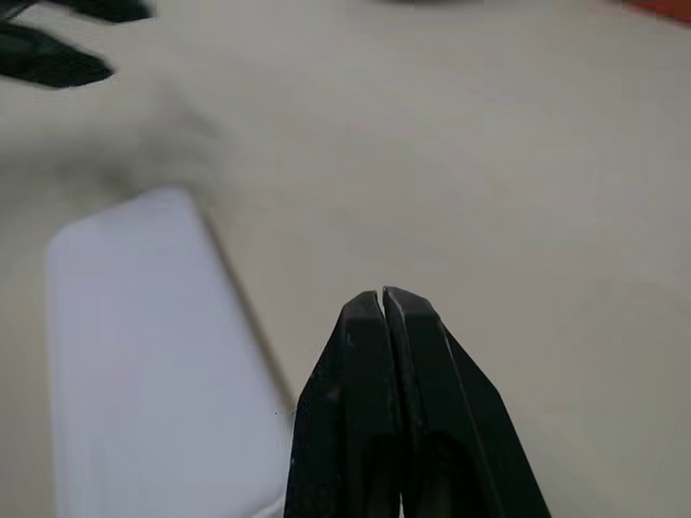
Input: Pixel [22, 77] vs pixel [320, 420]: is the first one farther from the camera? Answer in JSON.
Output: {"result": true}
Input: does pixel [195, 209] sit closer to the lens than pixel [50, 336] does
Answer in JSON.
Output: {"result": false}
Input: What's the range from the camera to pixel [432, 327]? (in centimetres) Answer in JSON.
Output: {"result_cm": 7.4}
Input: Is pixel [420, 495] nearer than 9.7 cm to the camera or not? Answer in JSON.
Output: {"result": true}
Input: From this vantage point, how far off is pixel [319, 454]? (in centimetres) Answer in JSON.
Output: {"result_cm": 5.8}
